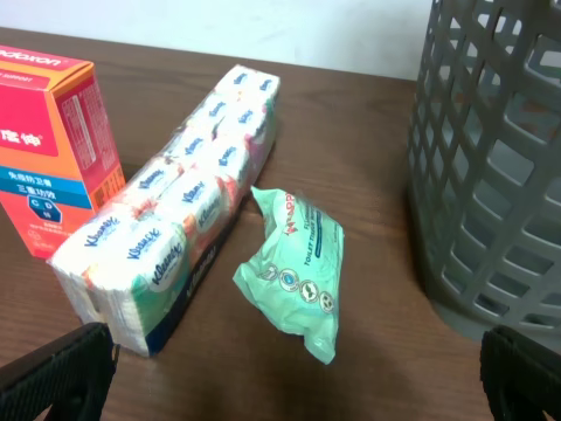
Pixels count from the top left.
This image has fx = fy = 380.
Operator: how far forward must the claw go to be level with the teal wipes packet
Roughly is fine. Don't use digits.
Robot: Twelve centimetres
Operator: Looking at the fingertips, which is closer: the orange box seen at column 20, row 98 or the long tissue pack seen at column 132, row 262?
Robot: The long tissue pack
